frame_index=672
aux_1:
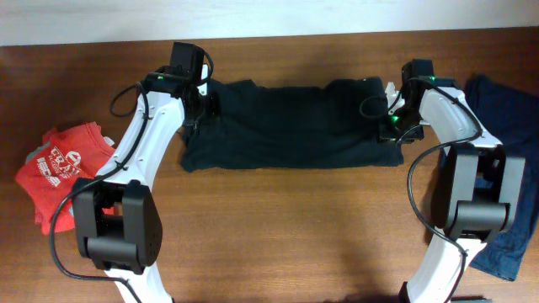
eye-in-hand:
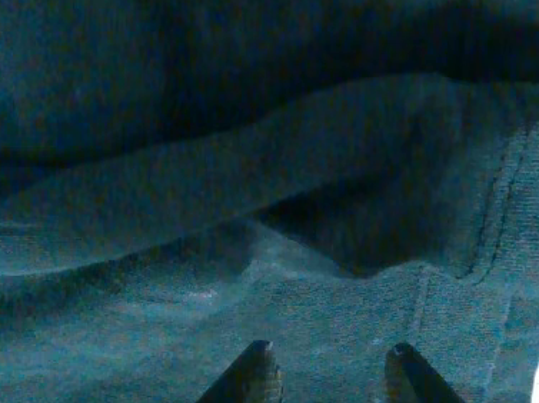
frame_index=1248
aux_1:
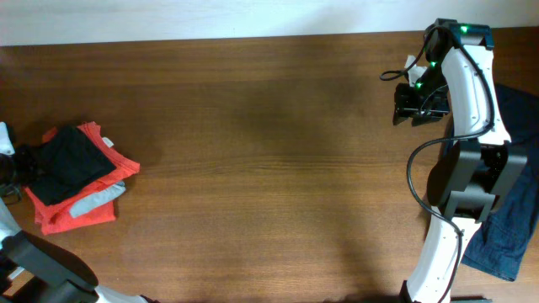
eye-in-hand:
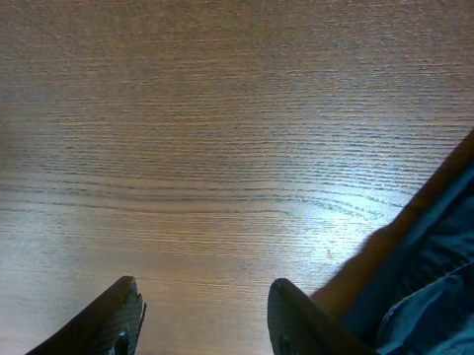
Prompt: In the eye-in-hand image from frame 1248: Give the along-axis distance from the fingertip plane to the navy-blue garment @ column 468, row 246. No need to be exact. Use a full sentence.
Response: The navy-blue garment @ column 468, row 246 lies ahead of the gripper tips, along the gripper axis, by 0.09 meters.

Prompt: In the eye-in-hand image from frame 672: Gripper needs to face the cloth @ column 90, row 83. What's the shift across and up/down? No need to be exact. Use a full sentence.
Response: For the TCP to aim directly at the cloth @ column 90, row 83, the required in-plane correction is 0.06 meters to the left and 0.05 meters up.

